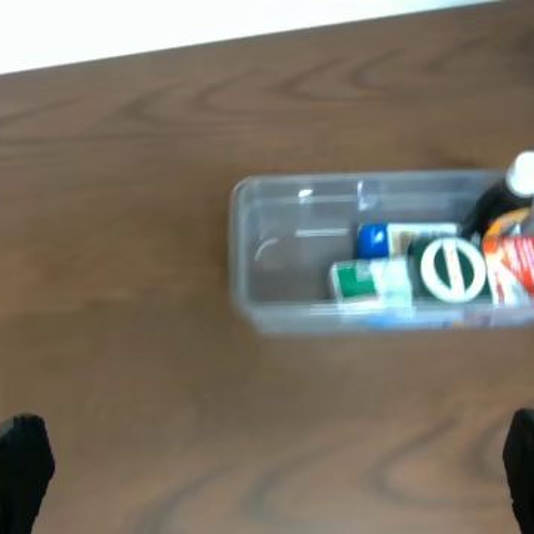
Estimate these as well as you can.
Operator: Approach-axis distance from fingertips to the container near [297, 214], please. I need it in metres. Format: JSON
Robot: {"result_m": 0.404}
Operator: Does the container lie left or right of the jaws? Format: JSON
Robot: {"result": "right"}
